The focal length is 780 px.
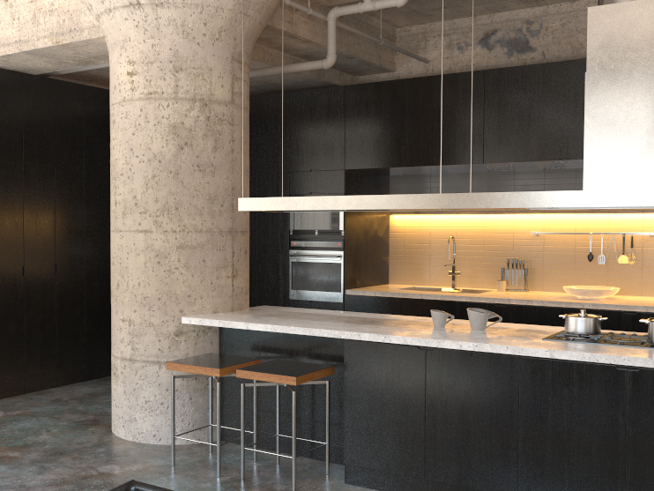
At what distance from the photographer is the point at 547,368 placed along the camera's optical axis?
416cm

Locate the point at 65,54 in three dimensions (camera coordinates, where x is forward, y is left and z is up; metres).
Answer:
(6.46, 2.18, 1.59)

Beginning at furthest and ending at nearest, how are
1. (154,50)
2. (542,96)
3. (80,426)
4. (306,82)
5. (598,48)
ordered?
(306,82) > (542,96) > (80,426) > (154,50) > (598,48)

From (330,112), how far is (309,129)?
0.30 m

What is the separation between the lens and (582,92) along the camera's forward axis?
674cm

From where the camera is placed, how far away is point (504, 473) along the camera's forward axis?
429cm

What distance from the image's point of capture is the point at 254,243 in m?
8.56

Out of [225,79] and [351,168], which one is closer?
[225,79]

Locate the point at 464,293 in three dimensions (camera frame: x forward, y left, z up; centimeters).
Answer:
(760, -133, -47)

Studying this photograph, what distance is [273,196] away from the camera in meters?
8.41

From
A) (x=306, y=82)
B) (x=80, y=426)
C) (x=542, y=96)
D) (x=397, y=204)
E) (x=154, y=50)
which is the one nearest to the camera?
(x=397, y=204)

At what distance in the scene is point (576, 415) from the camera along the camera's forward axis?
161 inches

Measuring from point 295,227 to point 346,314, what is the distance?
2.67 meters

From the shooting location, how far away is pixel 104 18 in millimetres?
5714

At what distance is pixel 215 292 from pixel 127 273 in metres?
0.66

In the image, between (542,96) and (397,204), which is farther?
(542,96)

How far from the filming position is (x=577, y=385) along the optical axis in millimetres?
4079

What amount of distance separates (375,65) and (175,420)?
4558mm

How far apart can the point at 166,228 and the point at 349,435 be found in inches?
78.5

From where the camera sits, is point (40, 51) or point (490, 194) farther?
point (40, 51)

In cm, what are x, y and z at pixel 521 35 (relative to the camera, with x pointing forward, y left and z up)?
(804, -196, 212)

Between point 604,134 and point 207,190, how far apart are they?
108 inches

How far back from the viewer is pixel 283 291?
836 centimetres
